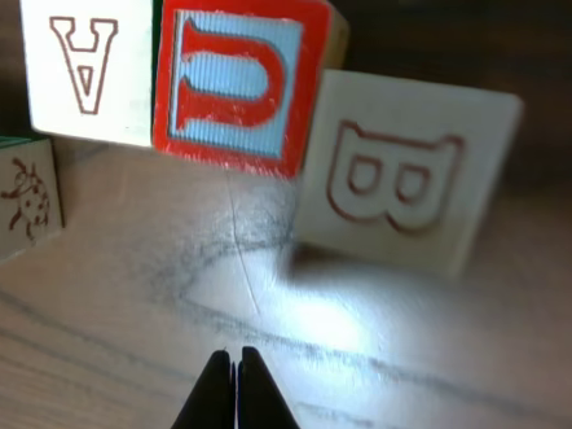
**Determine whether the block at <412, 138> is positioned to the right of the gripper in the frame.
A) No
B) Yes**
B)

